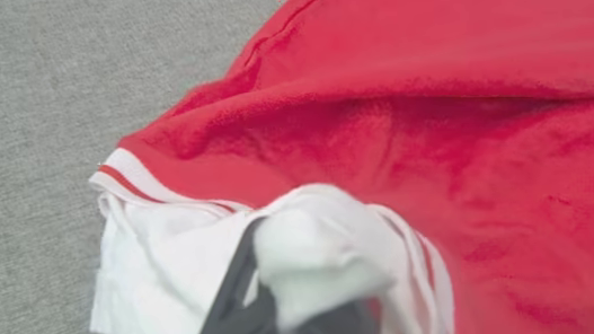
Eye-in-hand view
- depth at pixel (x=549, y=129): 9.0in
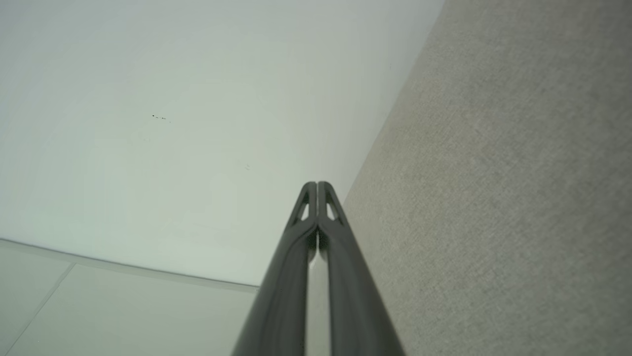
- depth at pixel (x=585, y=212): 4.2in
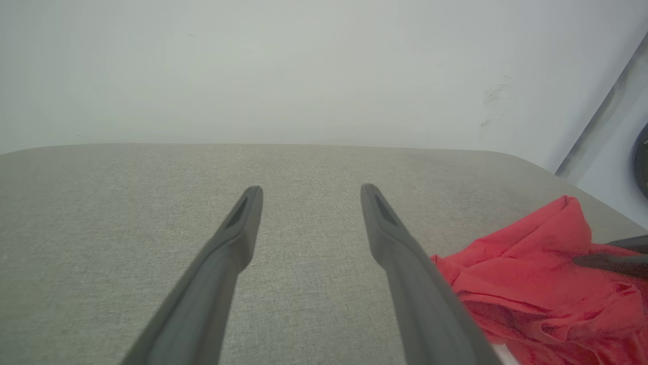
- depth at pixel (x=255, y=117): 24.6in
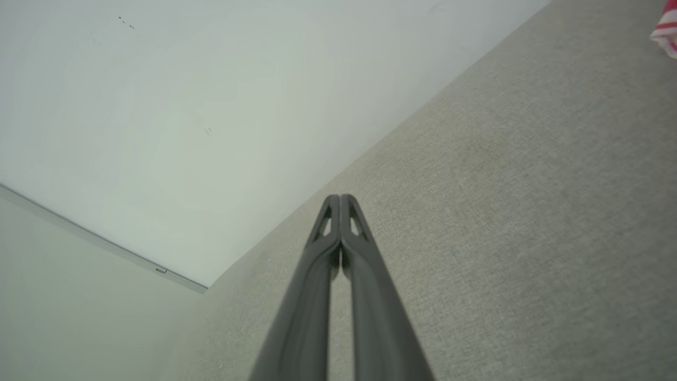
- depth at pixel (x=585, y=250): 5.8in
